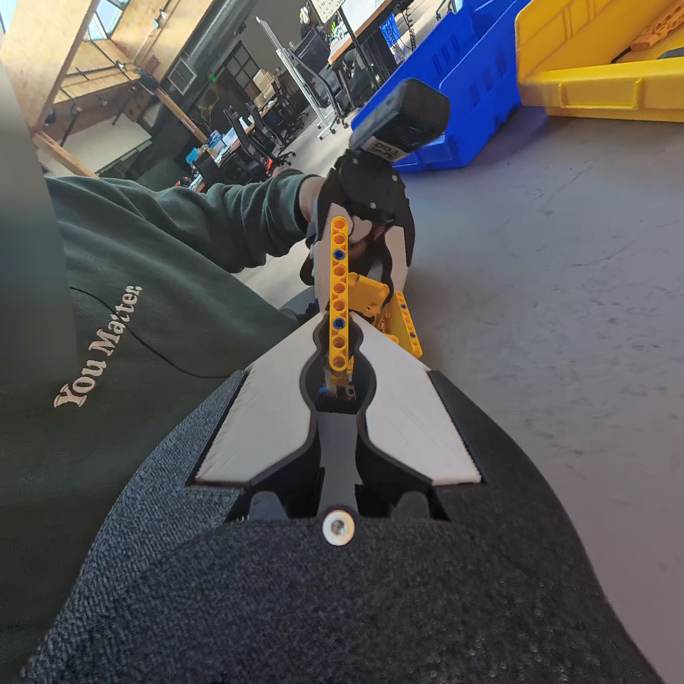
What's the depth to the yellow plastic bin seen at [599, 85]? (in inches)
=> about 9.5 inches
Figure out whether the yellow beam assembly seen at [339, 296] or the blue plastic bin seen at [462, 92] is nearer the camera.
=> the yellow beam assembly
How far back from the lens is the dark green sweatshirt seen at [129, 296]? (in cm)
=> about 25.9 centimetres
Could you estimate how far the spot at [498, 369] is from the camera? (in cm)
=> about 21.1 centimetres
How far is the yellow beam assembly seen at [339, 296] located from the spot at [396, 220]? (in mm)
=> about 202 millimetres
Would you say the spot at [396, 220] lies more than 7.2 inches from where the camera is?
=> yes
